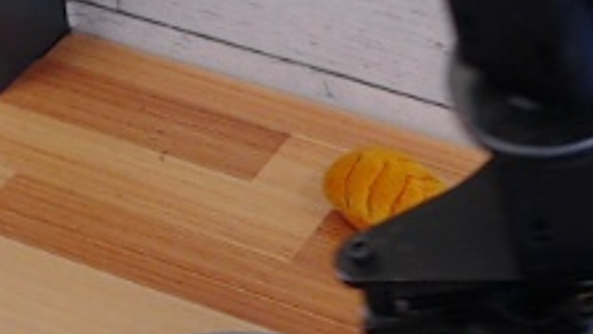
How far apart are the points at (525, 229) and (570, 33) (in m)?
0.05
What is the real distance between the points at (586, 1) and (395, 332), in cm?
10.4
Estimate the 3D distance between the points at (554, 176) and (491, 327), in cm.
4.6
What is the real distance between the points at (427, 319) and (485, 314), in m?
0.01
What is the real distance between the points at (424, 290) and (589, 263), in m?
0.04
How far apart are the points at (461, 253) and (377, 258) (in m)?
0.02
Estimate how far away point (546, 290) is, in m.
0.33
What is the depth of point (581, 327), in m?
0.33
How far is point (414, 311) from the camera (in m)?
0.33
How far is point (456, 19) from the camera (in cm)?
26.8
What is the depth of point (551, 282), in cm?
30.9
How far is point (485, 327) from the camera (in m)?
0.32
